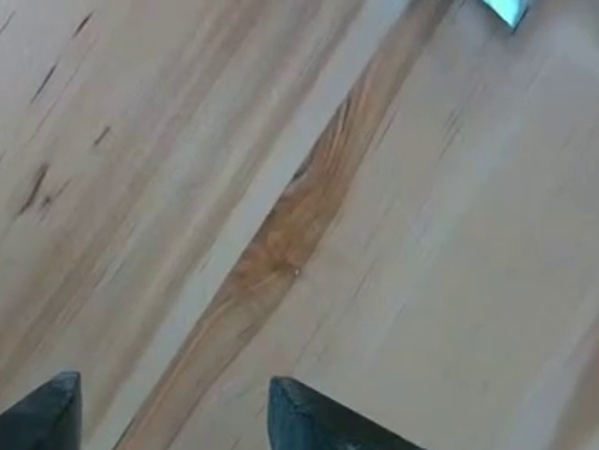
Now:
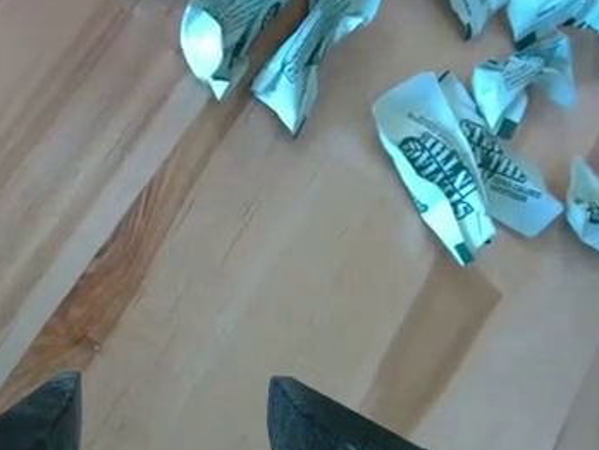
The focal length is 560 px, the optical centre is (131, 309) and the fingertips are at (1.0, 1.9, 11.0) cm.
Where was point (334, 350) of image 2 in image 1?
[552, 278]
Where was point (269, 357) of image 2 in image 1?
[477, 284]
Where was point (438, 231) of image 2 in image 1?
out of view
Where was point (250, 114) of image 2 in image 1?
[458, 10]
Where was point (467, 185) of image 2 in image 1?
out of view
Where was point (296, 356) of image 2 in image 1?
[508, 283]
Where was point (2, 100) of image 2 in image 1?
[194, 19]
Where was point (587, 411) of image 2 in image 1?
out of view
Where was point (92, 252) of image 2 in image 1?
[290, 173]
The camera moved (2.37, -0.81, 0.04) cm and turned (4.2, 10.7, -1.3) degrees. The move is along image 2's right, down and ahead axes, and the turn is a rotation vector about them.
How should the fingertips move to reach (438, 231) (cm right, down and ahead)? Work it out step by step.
Match in image 1: out of view, so can't triangulate
Estimated depth ≈ 17.7 cm
Right of the camera = (x − centre x) × depth / focal length = (438 − 131) × 17.7 / 560 = 9.7 cm
Down from the camera = (y − centre y) × depth / focal length = (231 − 309) × 17.7 / 560 = -2.5 cm
Offset = (right, down, depth) − fingertips = (9.7, -2.5, 17.7) − (1.0, 1.9, 11.0) = (8.7, -4.4, 6.7) cm
Between the fingers? no
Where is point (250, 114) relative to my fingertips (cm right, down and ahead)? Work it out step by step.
Match in image 1: (458, 10)
Lens distortion: small
Without the rotation = (458, 10) rotated by (-4.2, -10.7, 1.3) degrees = (327, 88)
Disparity in x = 327 − 250 = 77 px
Pixels from centre = 327 − 131 = 196 px
Depth = (focal length × move right − pixels from centre × move ahead) / disparity = (560 × 2.37 − 196 × 0.04) / 77 = (1327.2 − 7.84) / 77 = 1319.36 / 77 = 17.1 cm
Right of the camera = (x − centre x) × depth / focal length = (250 − 131) × 17.1 / 560 = 3.6 cm
Down from the camera = (y − centre y) × depth / focal length = (114 − 309) × 17.1 / 560 = -6.0 cm
Offset = (right, down, depth) − fingertips = (3.6, -6.0, 17.1) − (1.0, 1.9, 11.0) = (2.6, -7.9, 6.1) cm
Between the fingers? no
